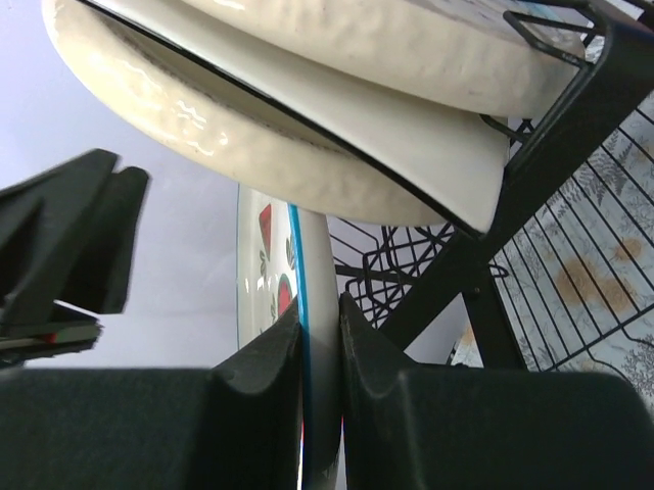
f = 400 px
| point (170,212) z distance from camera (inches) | 18.0 |
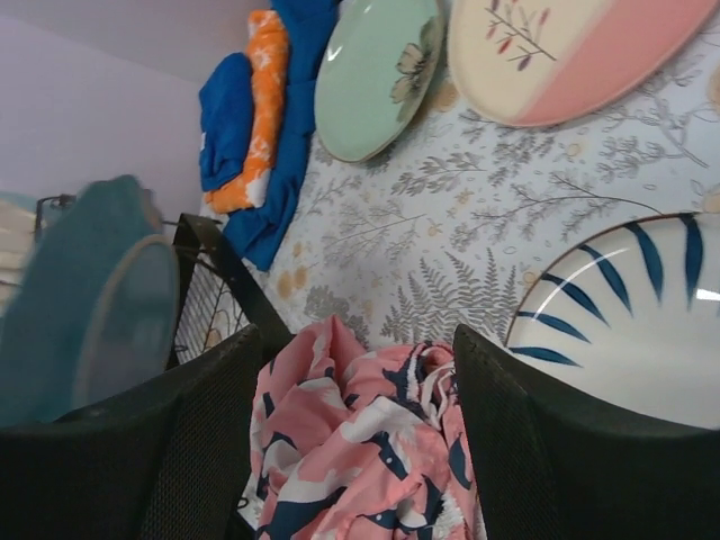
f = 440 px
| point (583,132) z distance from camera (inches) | 11.8 |
